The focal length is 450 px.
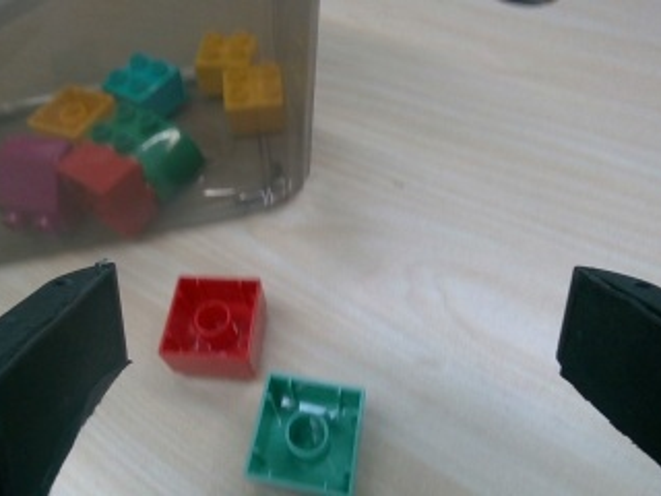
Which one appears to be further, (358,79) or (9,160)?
(358,79)

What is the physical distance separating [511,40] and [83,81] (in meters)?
0.265

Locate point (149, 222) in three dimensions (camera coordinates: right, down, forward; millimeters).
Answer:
(-81, -12, 195)

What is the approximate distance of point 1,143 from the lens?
137 mm

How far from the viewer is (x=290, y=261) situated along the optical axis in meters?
0.198

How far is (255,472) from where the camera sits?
14.0cm

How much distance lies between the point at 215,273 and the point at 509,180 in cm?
14.7

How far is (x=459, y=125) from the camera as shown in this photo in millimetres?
248

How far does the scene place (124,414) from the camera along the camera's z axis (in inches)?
6.28

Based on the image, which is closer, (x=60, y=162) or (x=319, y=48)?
(x=60, y=162)

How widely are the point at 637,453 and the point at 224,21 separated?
188 millimetres

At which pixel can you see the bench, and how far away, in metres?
(523, 176), 0.226 metres

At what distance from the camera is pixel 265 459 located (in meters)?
0.146

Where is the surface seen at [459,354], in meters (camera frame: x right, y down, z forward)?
(0.048, 0.040, 0.174)

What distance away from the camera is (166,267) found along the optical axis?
0.197 meters

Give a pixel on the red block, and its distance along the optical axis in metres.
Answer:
(213, 323), 0.166 metres

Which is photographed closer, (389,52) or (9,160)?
(9,160)

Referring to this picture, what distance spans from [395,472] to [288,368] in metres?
0.051

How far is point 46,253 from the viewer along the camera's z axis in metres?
0.195
